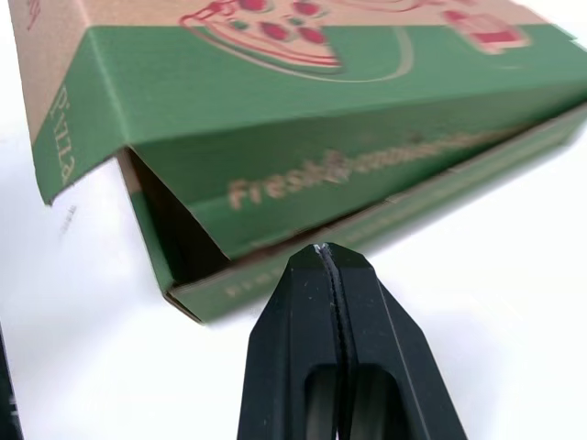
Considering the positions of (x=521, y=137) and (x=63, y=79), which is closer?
(x=63, y=79)

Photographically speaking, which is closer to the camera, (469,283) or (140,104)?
(140,104)

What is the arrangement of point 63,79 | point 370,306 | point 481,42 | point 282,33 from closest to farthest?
point 370,306, point 63,79, point 282,33, point 481,42

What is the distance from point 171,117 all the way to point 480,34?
15.7 cm

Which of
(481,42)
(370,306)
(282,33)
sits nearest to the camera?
(370,306)

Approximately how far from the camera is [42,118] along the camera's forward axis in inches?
3.83

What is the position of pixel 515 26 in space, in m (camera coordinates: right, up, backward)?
(0.113, 0.100, -0.182)

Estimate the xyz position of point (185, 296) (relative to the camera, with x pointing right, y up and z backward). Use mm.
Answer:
(-39, -27, -127)

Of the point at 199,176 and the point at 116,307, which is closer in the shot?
the point at 199,176

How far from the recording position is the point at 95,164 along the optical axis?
7.5 centimetres

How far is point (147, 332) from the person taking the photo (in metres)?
0.162

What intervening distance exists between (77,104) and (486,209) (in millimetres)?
178

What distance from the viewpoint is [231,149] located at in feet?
0.279

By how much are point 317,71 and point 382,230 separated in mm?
85

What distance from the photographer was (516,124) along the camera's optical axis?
0.525ft

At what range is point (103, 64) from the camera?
0.256 feet

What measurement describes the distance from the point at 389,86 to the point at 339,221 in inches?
2.01

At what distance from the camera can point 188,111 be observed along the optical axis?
0.079m

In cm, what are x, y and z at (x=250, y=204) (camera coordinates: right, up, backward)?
(-1.3, 0.5, -10.5)

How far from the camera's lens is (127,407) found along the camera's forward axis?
149mm

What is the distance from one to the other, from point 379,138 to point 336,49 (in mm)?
33

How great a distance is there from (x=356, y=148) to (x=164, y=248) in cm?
7.8

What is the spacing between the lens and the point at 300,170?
4.13 inches
